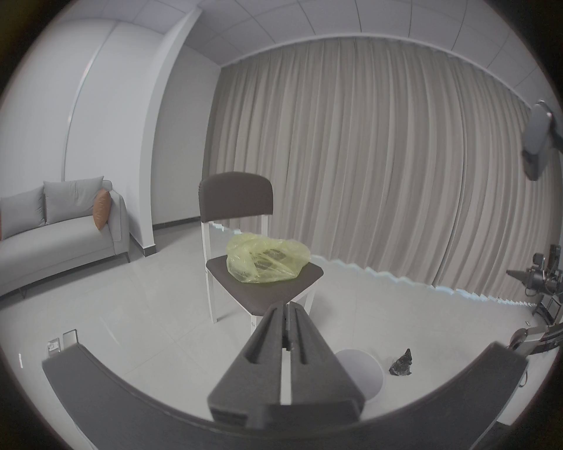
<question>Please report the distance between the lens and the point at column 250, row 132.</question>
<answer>6.0 feet</answer>
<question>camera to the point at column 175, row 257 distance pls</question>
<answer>4.2 feet</answer>
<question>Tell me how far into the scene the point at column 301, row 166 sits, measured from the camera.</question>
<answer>5.5 feet</answer>
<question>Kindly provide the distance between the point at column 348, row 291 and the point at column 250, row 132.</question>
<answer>7.1 feet</answer>
